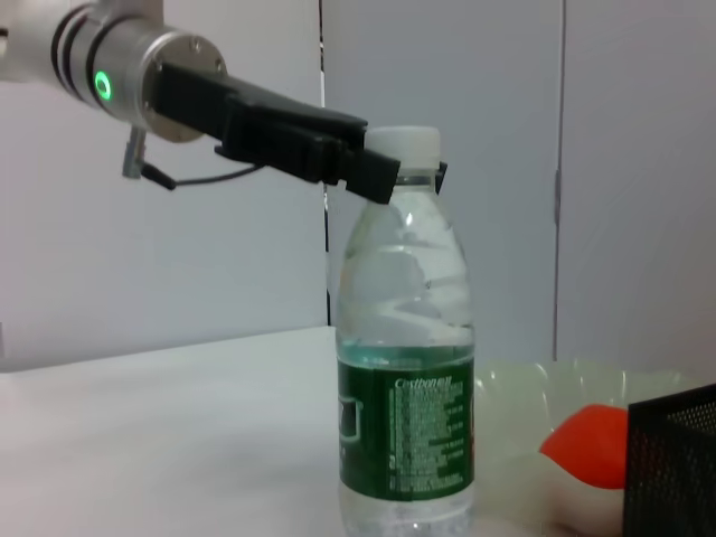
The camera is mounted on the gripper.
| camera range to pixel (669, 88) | 49.4 cm |
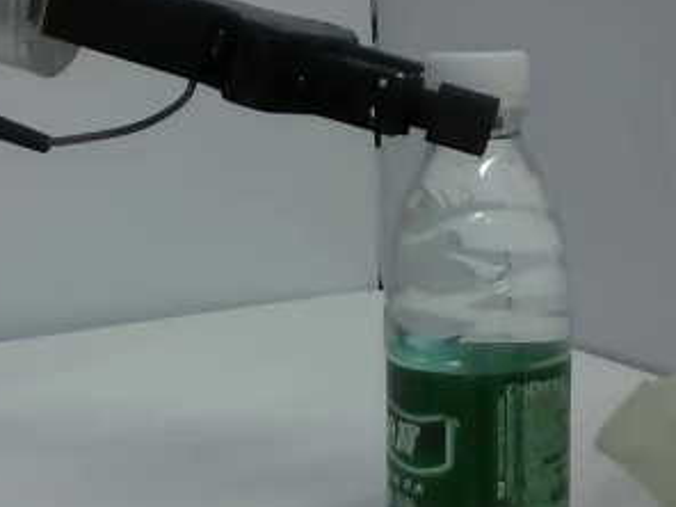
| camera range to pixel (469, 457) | 42.5 cm |
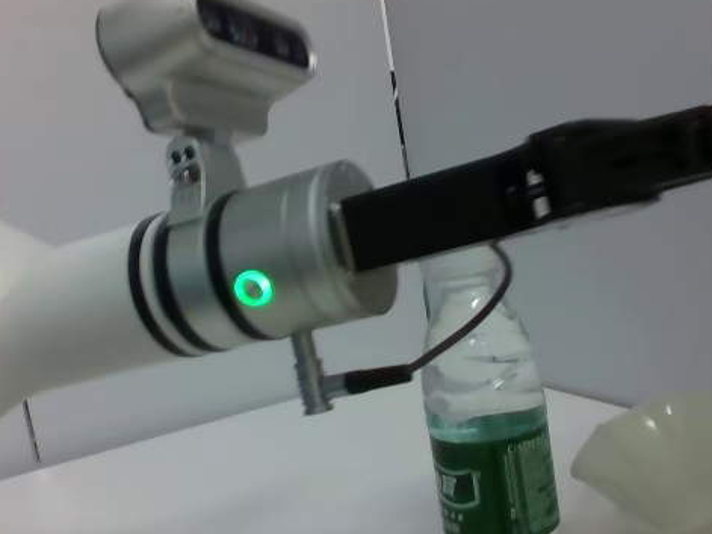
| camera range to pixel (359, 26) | 91.1 cm |
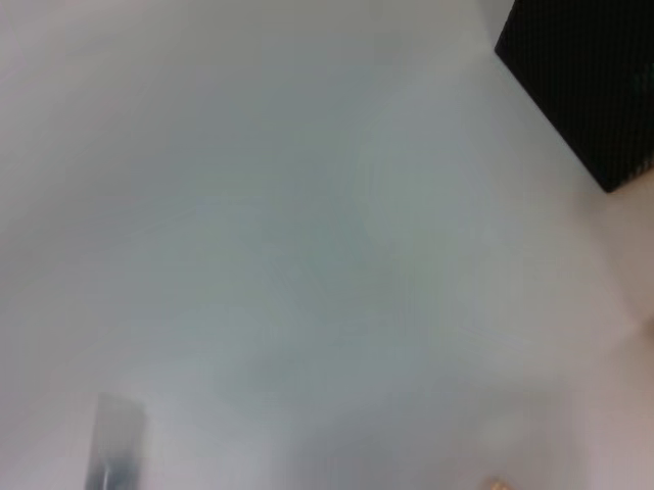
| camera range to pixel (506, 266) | 21.4 cm |
